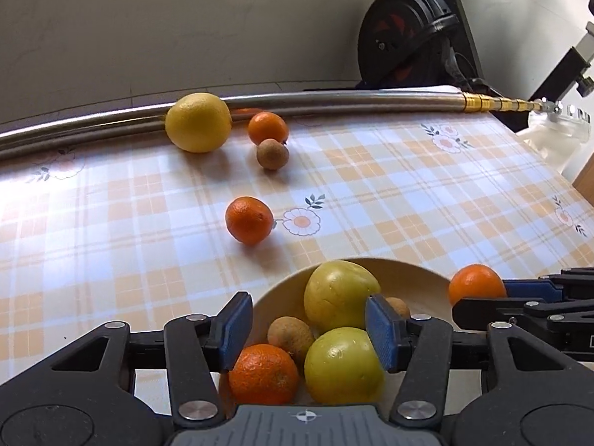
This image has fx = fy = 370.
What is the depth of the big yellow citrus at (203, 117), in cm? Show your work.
Physical size ≈ 5.8 cm
Edge pixels: (177, 146), (221, 99)
Size in pixels = √((221 − 177)² + (146 − 99)²) = 64 px
Distance from the camera = focal length × physical size ÷ size in pixels = 370 × 5.8 ÷ 64 = 33.5 cm
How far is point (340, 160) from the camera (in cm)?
36.8
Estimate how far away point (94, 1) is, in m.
0.934
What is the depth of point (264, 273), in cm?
26.0
